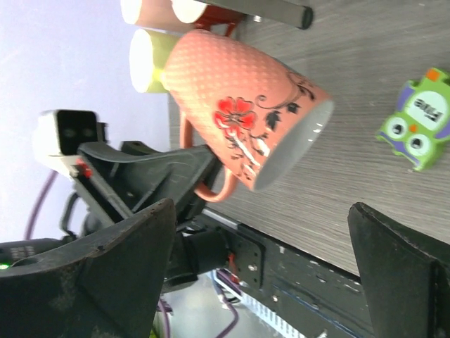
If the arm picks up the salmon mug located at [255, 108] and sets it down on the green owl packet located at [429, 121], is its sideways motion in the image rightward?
yes
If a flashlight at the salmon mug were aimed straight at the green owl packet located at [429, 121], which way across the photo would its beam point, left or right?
right
